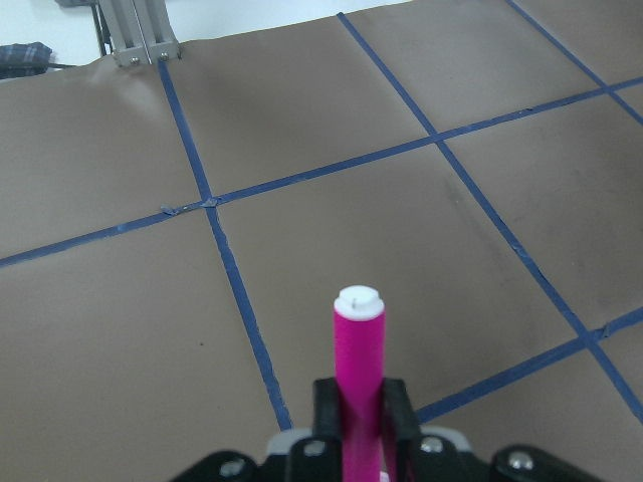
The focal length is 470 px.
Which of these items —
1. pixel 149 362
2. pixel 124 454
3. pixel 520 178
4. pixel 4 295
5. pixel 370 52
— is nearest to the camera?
pixel 124 454

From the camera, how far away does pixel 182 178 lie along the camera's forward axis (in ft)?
1.448

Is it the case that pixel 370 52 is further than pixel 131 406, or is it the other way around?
pixel 370 52

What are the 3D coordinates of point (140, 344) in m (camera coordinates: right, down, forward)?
(-0.138, 0.078, 0.352)

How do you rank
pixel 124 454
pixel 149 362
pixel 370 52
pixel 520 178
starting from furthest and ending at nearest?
pixel 370 52 > pixel 520 178 > pixel 149 362 > pixel 124 454

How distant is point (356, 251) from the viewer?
0.406m

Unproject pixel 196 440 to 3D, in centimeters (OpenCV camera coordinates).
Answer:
(-8.7, 13.6, 31.8)

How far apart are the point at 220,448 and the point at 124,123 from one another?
334mm

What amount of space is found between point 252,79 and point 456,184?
9.92 inches

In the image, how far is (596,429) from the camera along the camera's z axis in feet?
1.098

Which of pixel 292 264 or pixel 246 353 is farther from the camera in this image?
pixel 292 264

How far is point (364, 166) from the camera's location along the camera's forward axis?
18.13 inches

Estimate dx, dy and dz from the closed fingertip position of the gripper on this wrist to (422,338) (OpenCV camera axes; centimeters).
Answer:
(6.6, 1.9, 20.5)

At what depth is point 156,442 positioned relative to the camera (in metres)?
0.316

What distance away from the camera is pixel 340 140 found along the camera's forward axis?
478 mm

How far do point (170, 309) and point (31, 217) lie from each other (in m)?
0.160

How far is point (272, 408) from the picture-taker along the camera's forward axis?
1.087 ft

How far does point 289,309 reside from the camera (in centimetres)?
37.3

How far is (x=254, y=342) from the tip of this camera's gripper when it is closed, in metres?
0.208

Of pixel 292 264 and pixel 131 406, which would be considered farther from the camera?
pixel 292 264

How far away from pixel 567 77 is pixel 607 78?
0.165 feet

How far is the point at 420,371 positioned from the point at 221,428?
0.490ft

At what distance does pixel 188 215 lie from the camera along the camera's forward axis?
419 millimetres

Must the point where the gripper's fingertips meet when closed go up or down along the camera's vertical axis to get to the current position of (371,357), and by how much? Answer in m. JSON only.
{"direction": "up", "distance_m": 0.024}

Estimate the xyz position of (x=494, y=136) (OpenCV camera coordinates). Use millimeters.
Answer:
(180, -111, 493)

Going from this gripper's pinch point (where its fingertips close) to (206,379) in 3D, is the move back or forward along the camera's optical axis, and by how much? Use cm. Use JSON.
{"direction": "forward", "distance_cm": 18.0}

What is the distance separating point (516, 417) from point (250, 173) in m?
0.305
